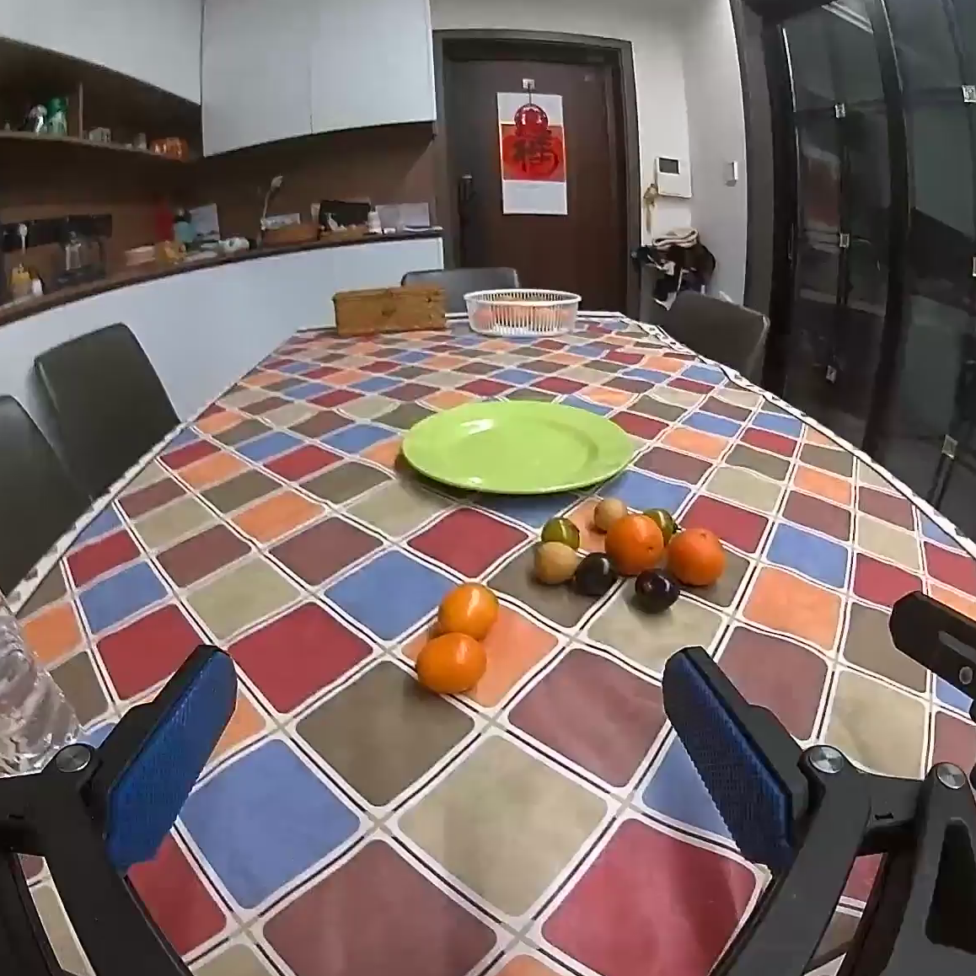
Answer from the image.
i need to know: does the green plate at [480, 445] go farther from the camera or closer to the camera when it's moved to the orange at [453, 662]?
closer
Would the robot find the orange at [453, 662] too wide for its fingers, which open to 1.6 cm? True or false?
True.
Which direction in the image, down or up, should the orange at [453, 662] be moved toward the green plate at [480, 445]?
up
